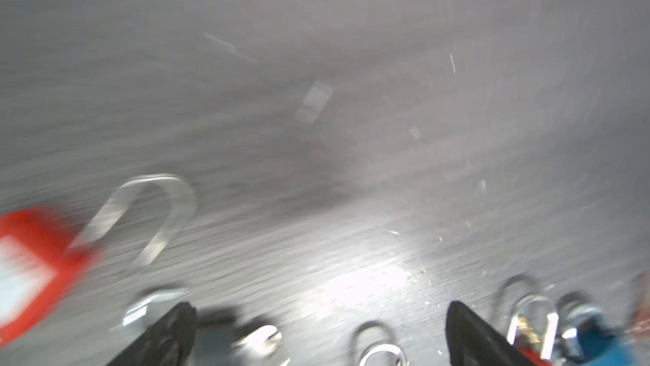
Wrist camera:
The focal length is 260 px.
Q: With columns numbered from the left edge, is the column shift that would bring the red padlock @ x=26, y=261 to the centre negative or positive?
A) positive B) negative
A: A
Q: If the red padlock @ x=26, y=261 is to end up where the lock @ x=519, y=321 is now, must it go right or left in the camera view?
A) right B) left
A: A
Q: To line up the gripper with the blue padlock @ x=603, y=363, which way, right or left, should the gripper be moved in the camera's view?
A) left B) right
A: B
Q: If you read the image row by row starting at the bottom edge, which of the red padlock @ x=26, y=261 or the blue padlock @ x=603, y=363 comes up first?
A) the red padlock B) the blue padlock
A: B
Q: Splitting the photo into two halves along a vertical line through the gripper, is the blue padlock @ x=603, y=363 found in the right or left part?
A) right B) left
A: A
Q: If I slice the image with a vertical cut through the gripper, which piece, left or right, would contain the lock?
A) left B) right
A: B
